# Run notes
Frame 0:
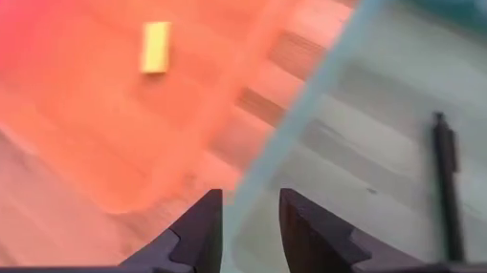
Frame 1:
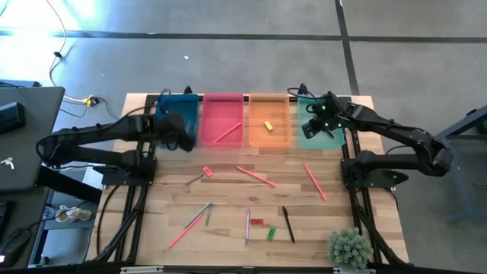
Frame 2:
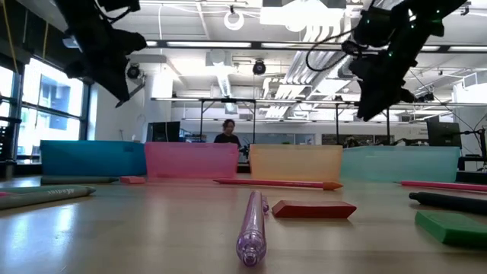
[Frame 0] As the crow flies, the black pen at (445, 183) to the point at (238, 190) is 146 millimeters.
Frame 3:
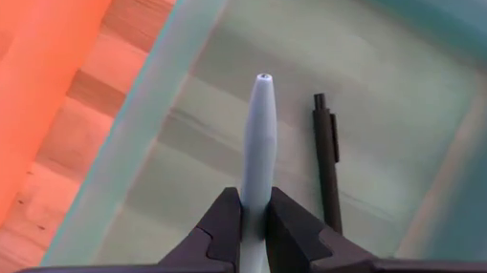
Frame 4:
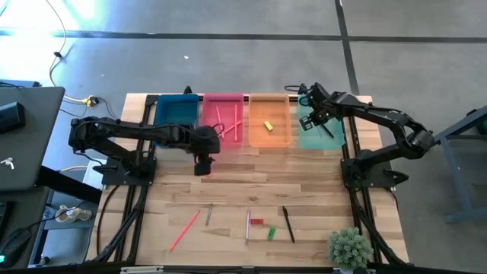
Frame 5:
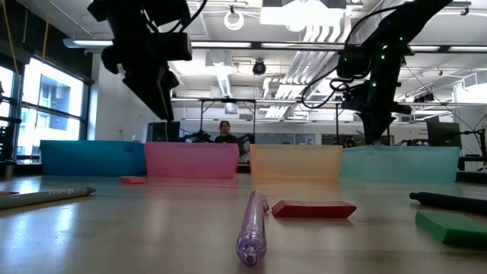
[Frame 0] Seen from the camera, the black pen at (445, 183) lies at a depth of 221 millimeters.
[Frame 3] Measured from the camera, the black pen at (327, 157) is 189 millimeters away.
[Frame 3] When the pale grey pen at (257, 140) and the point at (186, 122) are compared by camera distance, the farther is the point at (186, 122).
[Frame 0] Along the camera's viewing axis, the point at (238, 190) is 240 millimeters out.
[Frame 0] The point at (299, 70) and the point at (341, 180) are 93 millimeters apart.
